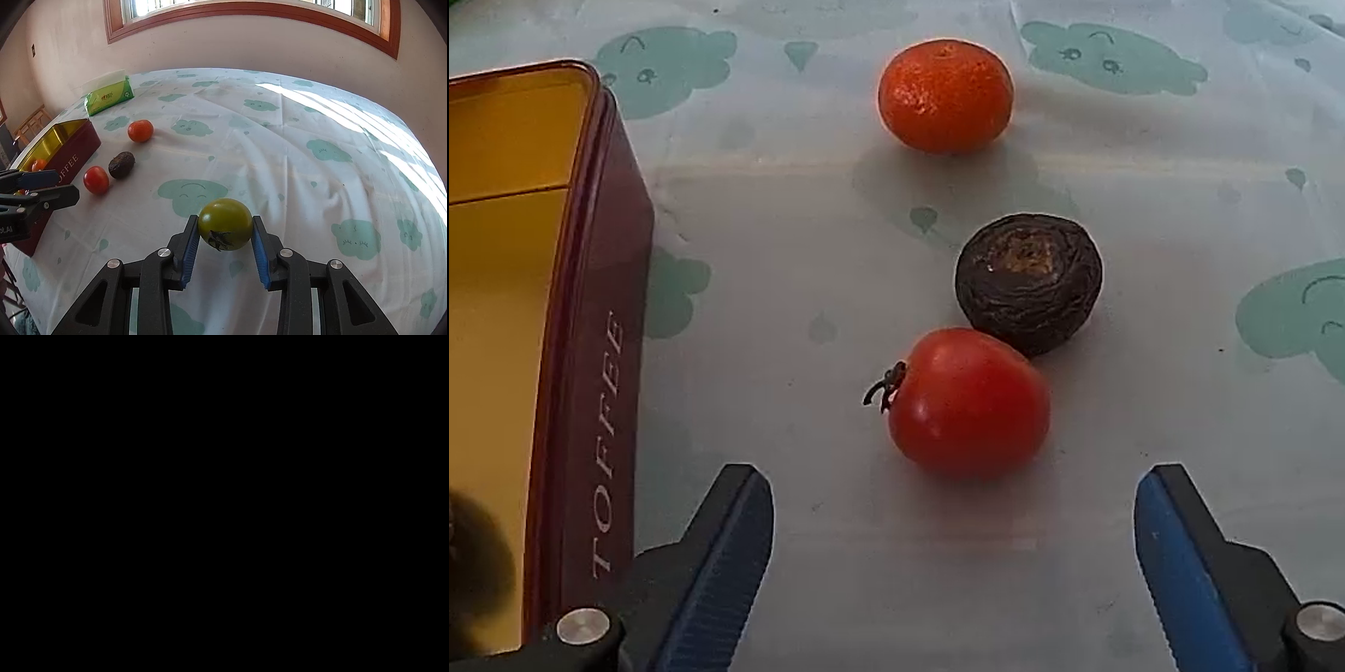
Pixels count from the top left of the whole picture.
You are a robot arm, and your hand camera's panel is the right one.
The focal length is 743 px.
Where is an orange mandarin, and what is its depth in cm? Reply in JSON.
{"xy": [946, 94], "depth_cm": 19.8}
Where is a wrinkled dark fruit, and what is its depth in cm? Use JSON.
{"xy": [1030, 284], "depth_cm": 16.9}
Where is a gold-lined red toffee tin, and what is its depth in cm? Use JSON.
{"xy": [601, 338], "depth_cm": 14.5}
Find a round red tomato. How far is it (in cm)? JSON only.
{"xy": [970, 400], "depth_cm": 14.5}
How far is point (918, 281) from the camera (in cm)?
19.3
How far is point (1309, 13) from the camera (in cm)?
28.4
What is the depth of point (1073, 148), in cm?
22.4
